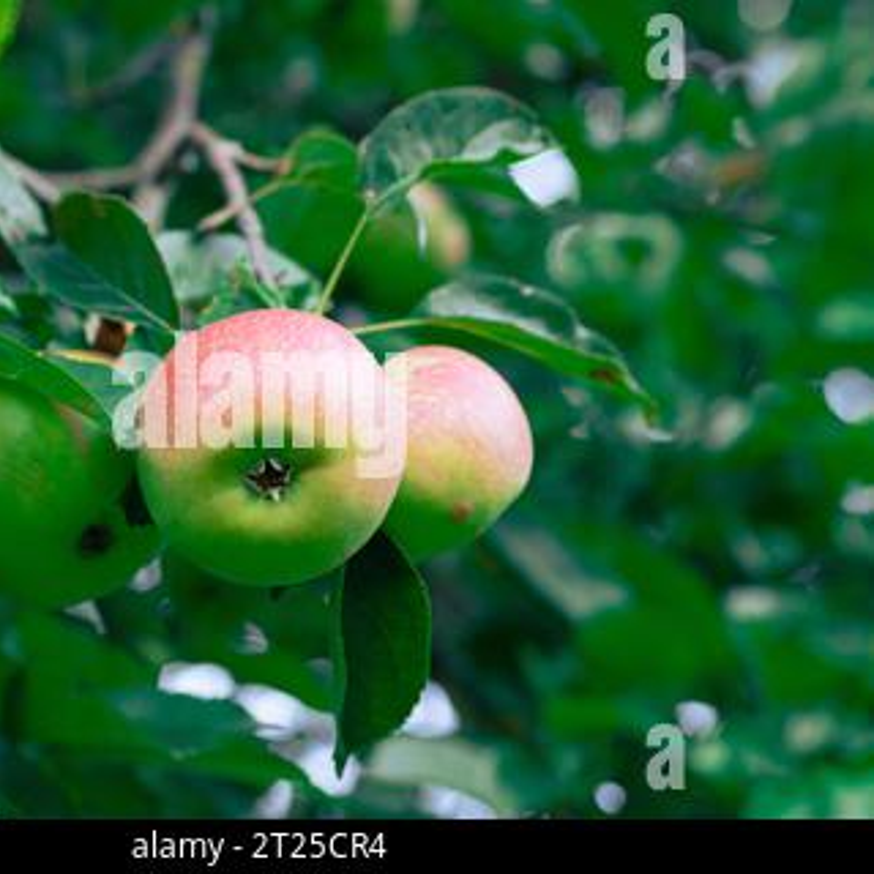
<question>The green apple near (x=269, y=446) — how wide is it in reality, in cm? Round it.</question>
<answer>6 centimetres</answer>
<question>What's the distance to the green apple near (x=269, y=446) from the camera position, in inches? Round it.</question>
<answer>24 inches</answer>
